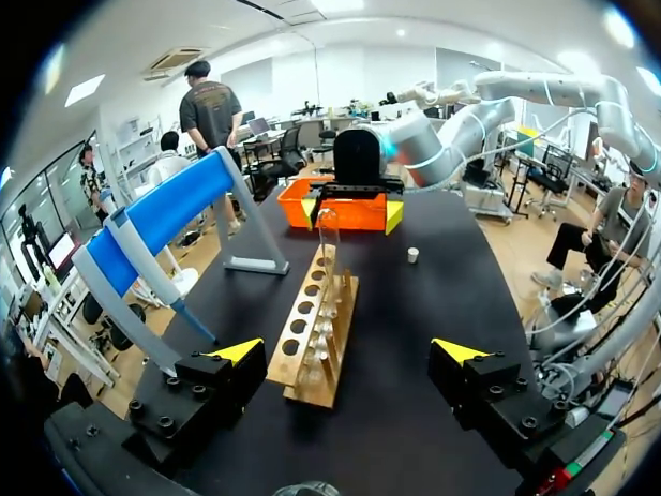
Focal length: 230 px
[INFO] camera range to the spot at pixel (379, 276): 43.7 centimeters.
[INFO] camera range to the spot at pixel (190, 168): 27.0 centimeters.
[INFO] camera range to the spot at pixel (302, 68): 398.2 centimeters.
[INFO] camera range to the spot at pixel (415, 116): 35.5 centimeters.
